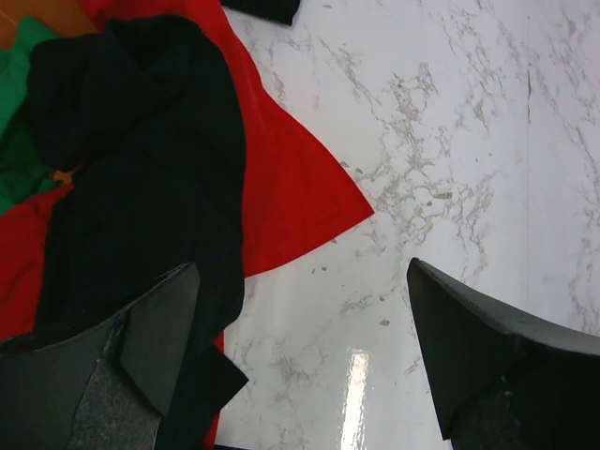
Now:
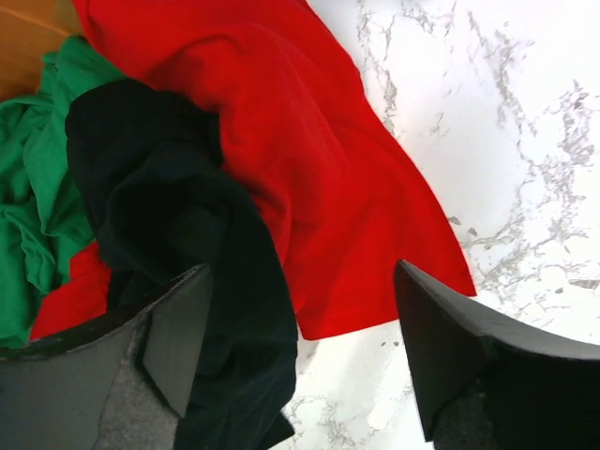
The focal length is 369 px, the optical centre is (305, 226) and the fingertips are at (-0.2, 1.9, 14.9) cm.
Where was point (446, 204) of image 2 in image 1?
[336, 154]
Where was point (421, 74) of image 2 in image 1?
[298, 73]
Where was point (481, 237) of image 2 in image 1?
[366, 174]
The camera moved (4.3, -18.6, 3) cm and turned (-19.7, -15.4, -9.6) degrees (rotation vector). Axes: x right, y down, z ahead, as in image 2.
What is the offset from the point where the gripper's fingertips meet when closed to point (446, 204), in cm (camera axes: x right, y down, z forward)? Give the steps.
Same point in image 1: (336, 154)
Lens distortion: small
With the camera's turn undone = (336, 154) rotated by (19.7, 15.4, 9.6) degrees = (481, 13)
Disparity in y = 13 − 204 = -191 px
Pixels from centre = 13 − 226 = -213 px
Depth = (focal length × move down − pixels from centre × move ahead) / disparity = (369 × (-18.6) − (-213) × 3) / (-191) = (-6863.4 − (-639)) / (-191) = -6224.4 / (-191) = 32.6 cm
Right of the camera = (x − centre x) × depth / focal length = (446 − 305) × 32.6 / 369 = 12.5 cm
Down from the camera = (y − centre y) × depth / focal length = (204 − 226) × 32.6 / 369 = -1.9 cm
From the fingertips = (right, down, depth) − fingertips = (12.5, -1.9, 32.6) − (-0.2, 1.9, 14.9) = (12.7, -3.8, 17.7) cm
Between the fingers? no
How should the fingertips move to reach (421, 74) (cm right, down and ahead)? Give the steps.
Same point in image 1: (298, 73)
Lens distortion: small
With the camera's turn undone = (298, 73) rotated by (19.7, 15.4, 9.6) degrees = (458, -111)
Disparity in y = -111 − 74 = -185 px
Pixels from centre = -111 − 226 = -337 px
Depth = (focal length × move down − pixels from centre × move ahead) / disparity = (369 × (-18.6) − (-337) × 3) / (-185) = (-6863.4 − (-1011)) / (-185) = -5852.4 / (-185) = 31.6 cm
Right of the camera ≈ 10.1 cm
Down from the camera ≈ -13.2 cm
From the fingertips = (right, down, depth) − fingertips = (10.1, -13.2, 31.6) − (-0.2, 1.9, 14.9) = (10.3, -15.1, 16.7) cm
Between the fingers? no
